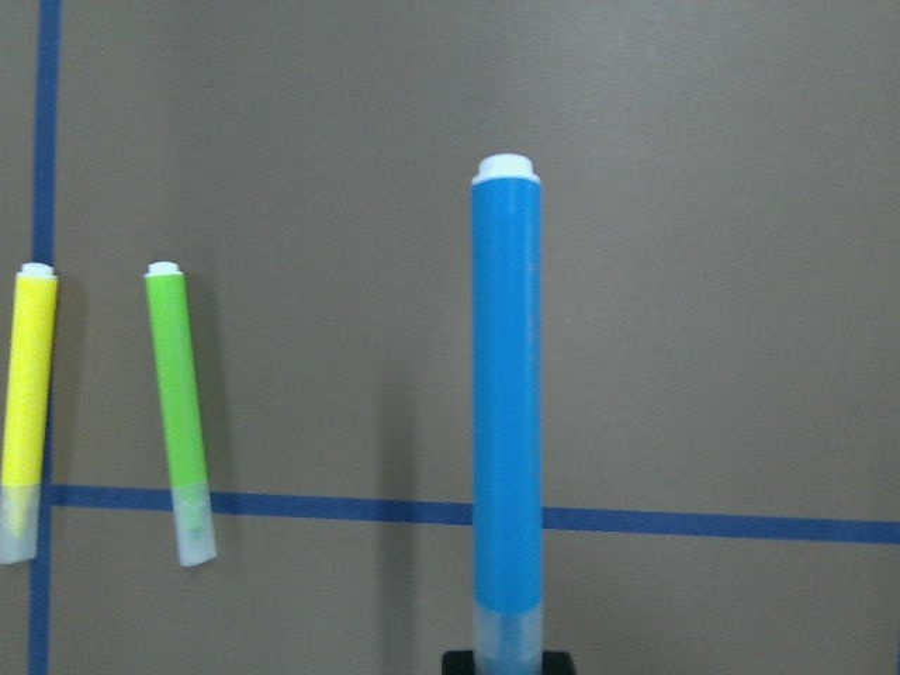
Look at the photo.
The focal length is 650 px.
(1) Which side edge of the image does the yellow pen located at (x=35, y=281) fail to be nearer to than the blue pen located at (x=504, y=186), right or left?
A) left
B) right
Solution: B
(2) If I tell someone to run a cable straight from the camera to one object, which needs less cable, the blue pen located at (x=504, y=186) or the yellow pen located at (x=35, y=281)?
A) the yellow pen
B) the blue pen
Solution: B
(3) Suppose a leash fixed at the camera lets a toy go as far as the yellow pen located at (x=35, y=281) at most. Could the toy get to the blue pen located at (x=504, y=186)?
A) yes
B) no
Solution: A
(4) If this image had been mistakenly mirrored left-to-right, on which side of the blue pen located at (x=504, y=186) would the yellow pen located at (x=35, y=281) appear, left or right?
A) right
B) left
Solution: A
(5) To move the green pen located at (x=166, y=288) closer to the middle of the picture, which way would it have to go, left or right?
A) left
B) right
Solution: B
